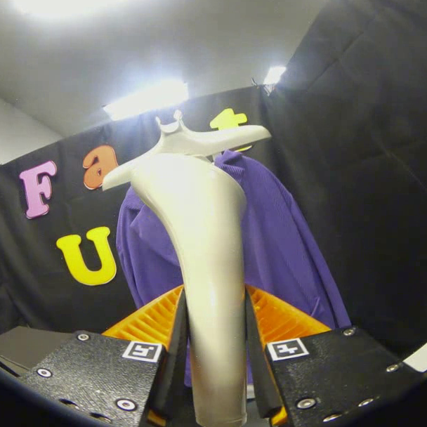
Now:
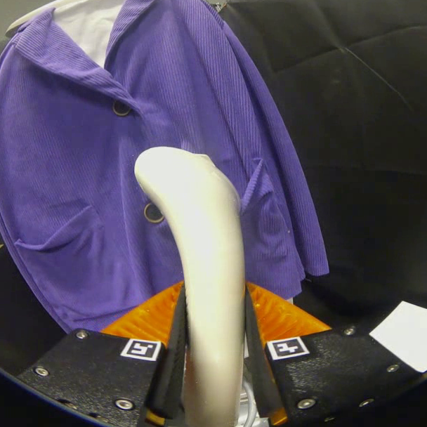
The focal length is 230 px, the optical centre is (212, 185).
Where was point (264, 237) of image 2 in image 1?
hidden
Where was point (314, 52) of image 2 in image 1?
[364, 155]
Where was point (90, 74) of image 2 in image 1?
hidden
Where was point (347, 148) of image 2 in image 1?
[395, 242]
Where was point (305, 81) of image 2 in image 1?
[359, 182]
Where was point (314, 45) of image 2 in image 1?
[363, 147]
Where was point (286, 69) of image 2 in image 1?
[342, 169]
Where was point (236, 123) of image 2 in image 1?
[306, 289]
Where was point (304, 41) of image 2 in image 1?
[354, 143]
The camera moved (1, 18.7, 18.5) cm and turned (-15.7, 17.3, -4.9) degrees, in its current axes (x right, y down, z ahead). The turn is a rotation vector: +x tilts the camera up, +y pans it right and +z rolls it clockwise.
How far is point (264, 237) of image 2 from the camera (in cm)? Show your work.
In image 1: hidden, so can't triangulate
Depth: about 25.8 cm
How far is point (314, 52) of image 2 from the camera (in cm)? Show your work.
In image 1: (364, 155)
Lens distortion: too large to triangulate
Depth: about 52.3 cm
